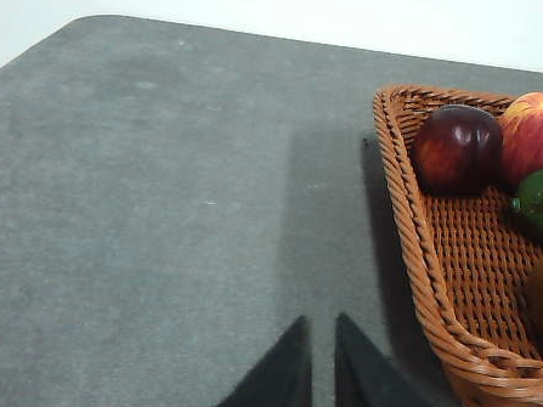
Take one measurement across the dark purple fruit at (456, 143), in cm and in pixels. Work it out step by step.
Real size ≈ 6.3 cm
Endpoints: (456, 105), (456, 196)
Apparent size = 196 − 105 = 91 px
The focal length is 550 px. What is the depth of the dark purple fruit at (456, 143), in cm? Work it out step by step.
Distance from the camera = focal length × real size / apparent size = 550 × 6.3 / 91 = 38.1 cm
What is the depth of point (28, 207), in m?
0.338
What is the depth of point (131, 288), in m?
0.291
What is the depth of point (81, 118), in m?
0.446
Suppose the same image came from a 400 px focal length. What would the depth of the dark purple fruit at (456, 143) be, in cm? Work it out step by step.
Distance from the camera = focal length × real size / apparent size = 400 × 6.3 / 91 = 27.7 cm
